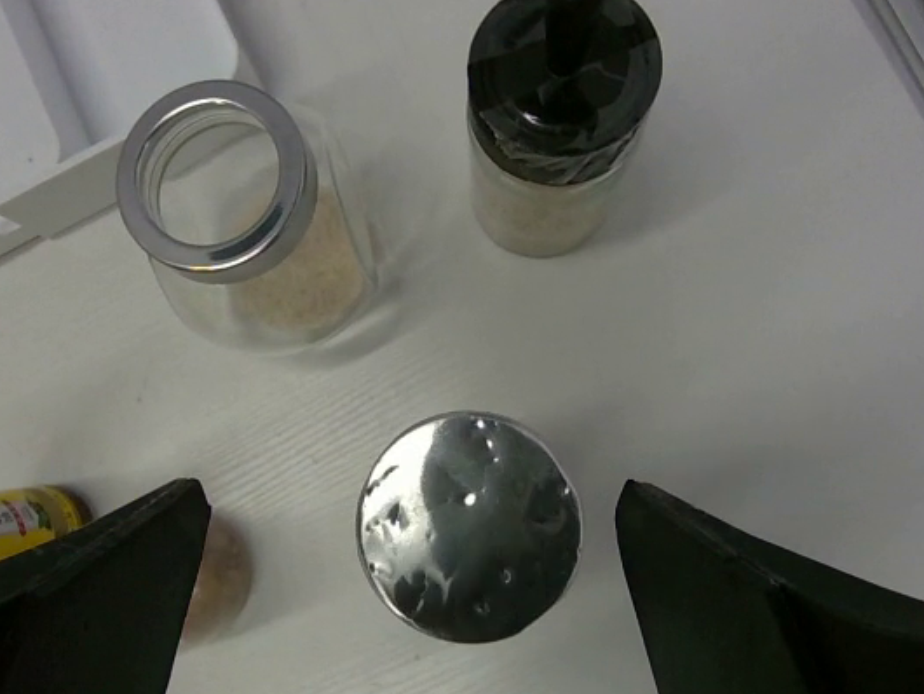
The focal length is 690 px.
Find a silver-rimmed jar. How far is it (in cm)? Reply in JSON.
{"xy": [236, 197], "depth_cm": 33.8}
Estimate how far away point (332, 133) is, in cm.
33.6
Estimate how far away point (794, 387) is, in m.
0.30
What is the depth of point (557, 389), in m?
0.31
